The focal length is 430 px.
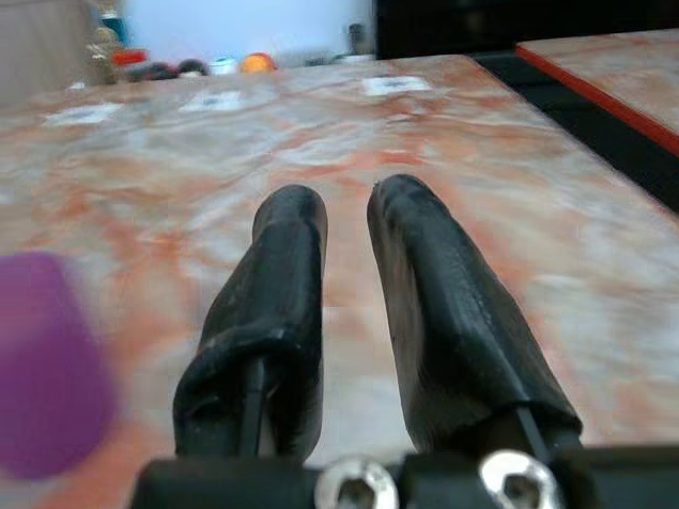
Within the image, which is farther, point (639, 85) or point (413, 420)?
point (639, 85)

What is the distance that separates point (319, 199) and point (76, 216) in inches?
15.45

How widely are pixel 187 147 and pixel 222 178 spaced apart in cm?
12.7

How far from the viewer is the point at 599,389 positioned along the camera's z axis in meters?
0.21

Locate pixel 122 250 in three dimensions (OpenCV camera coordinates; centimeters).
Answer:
(-17.5, -0.3, 34.9)

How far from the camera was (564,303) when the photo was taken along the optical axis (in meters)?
0.26

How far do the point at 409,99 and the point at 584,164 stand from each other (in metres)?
0.29

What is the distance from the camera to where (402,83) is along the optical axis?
0.72m

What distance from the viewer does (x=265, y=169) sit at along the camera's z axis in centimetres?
46.1

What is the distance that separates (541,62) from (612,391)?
0.71 m

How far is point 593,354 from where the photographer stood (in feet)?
0.75

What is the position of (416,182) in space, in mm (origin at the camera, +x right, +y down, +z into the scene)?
(18, -17, 100)

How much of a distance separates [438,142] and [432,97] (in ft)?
0.61

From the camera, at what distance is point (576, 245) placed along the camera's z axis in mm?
310

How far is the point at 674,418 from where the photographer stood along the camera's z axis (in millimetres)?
197

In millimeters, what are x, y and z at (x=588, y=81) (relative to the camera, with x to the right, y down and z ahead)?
(344, -239, 598)

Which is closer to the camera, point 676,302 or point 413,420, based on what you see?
point 413,420

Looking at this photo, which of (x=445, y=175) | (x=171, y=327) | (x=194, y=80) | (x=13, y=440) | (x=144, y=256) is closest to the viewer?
(x=13, y=440)

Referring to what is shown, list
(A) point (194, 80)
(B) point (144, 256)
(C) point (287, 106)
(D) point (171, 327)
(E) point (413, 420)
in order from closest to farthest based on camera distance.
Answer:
1. (E) point (413, 420)
2. (D) point (171, 327)
3. (B) point (144, 256)
4. (C) point (287, 106)
5. (A) point (194, 80)

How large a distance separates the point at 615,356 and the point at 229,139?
18.76 inches

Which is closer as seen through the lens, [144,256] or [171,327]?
[171,327]

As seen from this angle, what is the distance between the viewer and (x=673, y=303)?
0.26 m

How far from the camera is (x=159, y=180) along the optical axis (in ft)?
1.52
